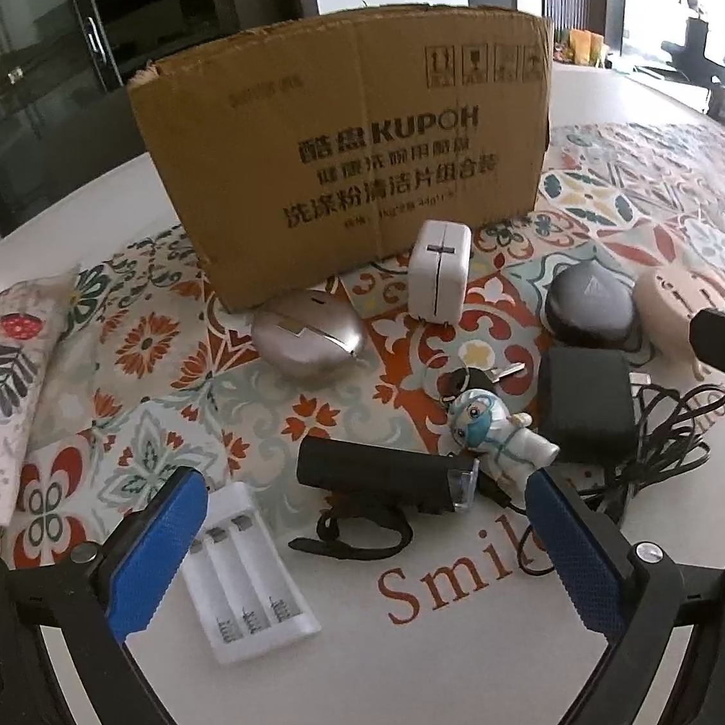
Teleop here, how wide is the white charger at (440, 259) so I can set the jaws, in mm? 29 mm.
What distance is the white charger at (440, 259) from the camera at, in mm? 189 mm.
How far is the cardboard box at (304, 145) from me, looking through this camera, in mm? 170 mm.
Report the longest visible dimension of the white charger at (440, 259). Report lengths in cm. 5.5 cm.
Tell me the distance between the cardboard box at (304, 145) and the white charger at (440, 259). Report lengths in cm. 8.7 cm.
